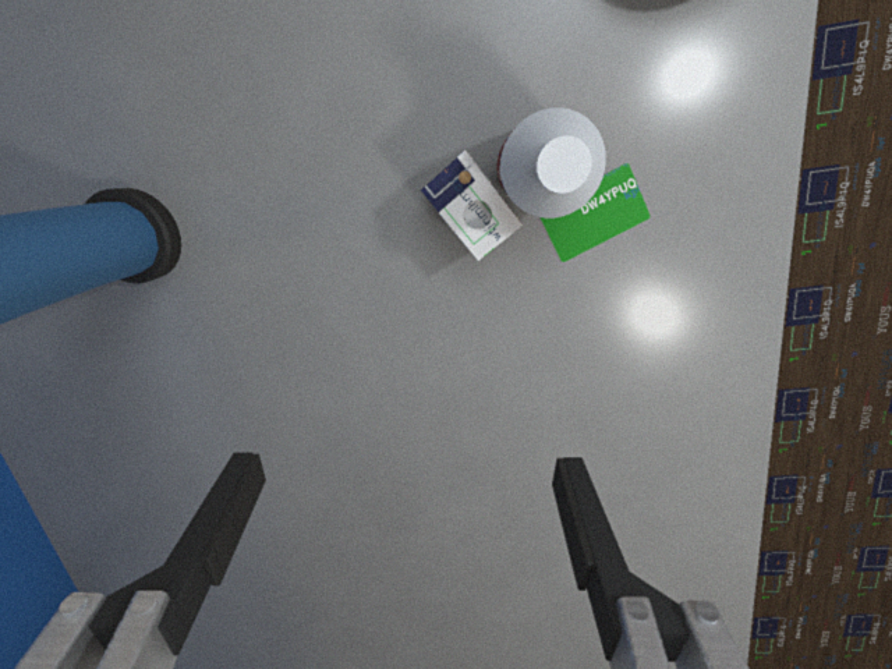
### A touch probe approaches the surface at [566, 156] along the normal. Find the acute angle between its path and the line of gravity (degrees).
0 deg

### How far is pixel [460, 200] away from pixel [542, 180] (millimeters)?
105mm

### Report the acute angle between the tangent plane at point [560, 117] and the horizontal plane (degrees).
56 deg

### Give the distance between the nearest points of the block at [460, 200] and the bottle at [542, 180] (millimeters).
5mm

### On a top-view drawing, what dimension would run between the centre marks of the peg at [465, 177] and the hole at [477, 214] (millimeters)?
30mm

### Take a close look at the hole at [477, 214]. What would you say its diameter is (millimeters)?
22mm

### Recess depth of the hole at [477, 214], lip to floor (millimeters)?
13mm

